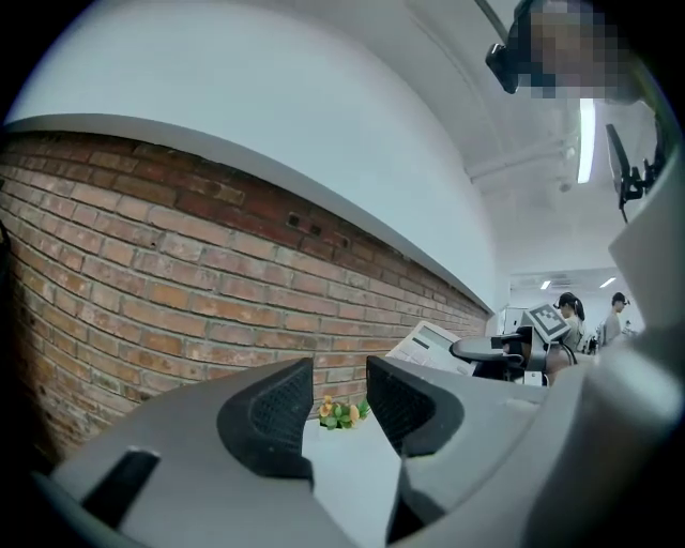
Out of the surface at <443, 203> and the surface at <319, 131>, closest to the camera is the surface at <319, 131>.
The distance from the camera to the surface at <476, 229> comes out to 128.1 cm.
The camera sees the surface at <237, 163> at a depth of 31.5 cm.
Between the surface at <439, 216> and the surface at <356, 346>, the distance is 74.7 cm.
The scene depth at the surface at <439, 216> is 74.6 cm.
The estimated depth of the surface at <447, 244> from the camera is 78.5 cm.
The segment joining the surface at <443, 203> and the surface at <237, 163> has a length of 98.1 cm.
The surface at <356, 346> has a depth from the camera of 58.1 cm.
